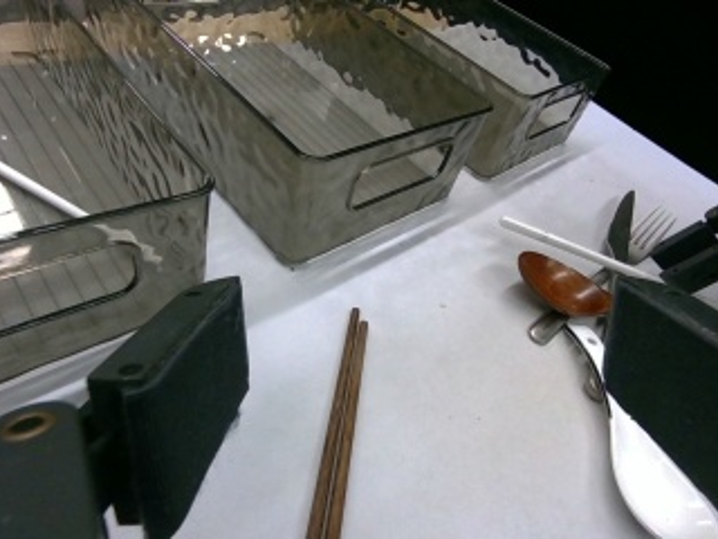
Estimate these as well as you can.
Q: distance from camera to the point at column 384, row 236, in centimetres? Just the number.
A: 31.6
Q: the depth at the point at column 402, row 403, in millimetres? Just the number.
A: 239
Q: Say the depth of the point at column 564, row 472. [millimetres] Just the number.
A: 232
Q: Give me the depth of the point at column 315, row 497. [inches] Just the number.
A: 7.8
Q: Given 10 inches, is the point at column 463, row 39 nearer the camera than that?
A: no
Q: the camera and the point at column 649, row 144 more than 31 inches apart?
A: no
